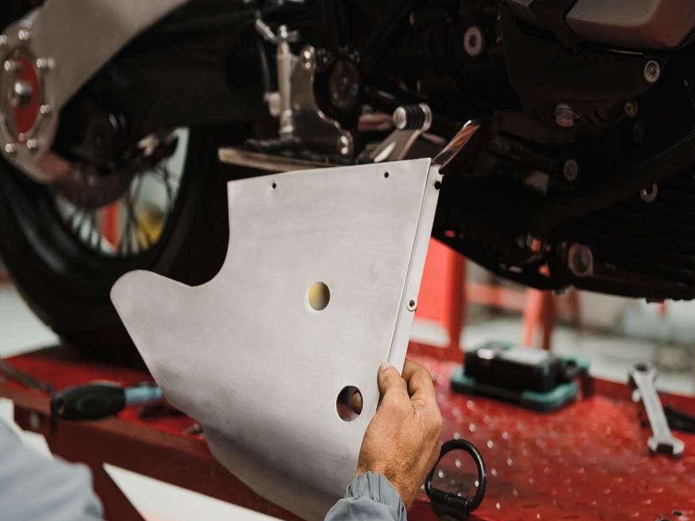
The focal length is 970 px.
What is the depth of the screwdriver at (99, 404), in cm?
153.0
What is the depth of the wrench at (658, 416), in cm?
148.5
